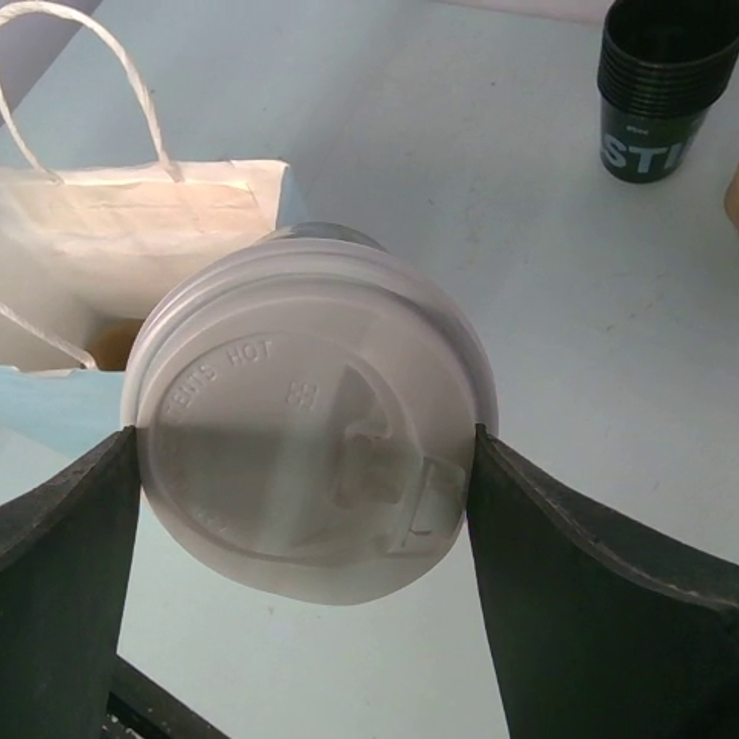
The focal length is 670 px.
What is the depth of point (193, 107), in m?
0.736
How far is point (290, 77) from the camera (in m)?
0.716
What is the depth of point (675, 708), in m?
0.065
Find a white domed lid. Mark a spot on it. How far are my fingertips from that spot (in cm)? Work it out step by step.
Where the fingertips would meet: at (305, 445), depth ≈ 14.9 cm
White domed lid: at (310, 425), depth ≈ 14.0 cm
Forward = object depth - fingertip depth = 14.0 - 14.9 = -0.9 cm
Right of the fingertips ≈ 0.1 cm
Down from the fingertips ≈ -0.5 cm
Straight-line distance = √(forward² + right² + down²) = √((-0.9)² + 0.1² + (-0.5)²) = 1.0 cm
